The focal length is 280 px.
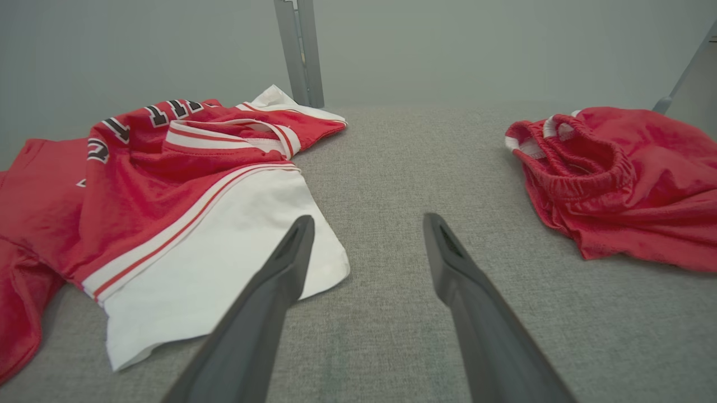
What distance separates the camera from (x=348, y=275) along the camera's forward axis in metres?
0.171

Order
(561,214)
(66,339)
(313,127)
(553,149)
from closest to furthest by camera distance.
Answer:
(66,339), (561,214), (553,149), (313,127)

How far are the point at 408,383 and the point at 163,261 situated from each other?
16.2 cm

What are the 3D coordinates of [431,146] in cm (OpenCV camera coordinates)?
(7.5, -5.4, 27.9)

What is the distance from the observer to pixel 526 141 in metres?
0.252

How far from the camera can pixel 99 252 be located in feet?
0.538

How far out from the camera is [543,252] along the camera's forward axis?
18.0 centimetres

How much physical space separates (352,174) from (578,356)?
190 mm

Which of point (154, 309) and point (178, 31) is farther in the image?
point (178, 31)

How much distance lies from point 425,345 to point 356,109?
0.997ft

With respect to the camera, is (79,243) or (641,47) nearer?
(79,243)

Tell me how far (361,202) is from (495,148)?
0.524 feet

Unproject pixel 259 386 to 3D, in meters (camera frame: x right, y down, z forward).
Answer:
(-0.023, 0.043, 0.063)

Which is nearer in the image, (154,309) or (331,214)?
(154,309)

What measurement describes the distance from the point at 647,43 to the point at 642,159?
0.733 metres

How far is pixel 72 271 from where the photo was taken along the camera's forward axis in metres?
0.156

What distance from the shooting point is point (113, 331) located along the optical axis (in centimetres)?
14.2

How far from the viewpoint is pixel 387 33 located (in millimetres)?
593

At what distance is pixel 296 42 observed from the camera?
597 millimetres

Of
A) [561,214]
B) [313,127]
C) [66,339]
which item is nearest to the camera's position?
[66,339]

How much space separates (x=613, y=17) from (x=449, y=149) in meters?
0.672

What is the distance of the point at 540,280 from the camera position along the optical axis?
16.7 cm

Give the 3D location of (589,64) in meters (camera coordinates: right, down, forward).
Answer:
(0.564, -0.333, 0.645)
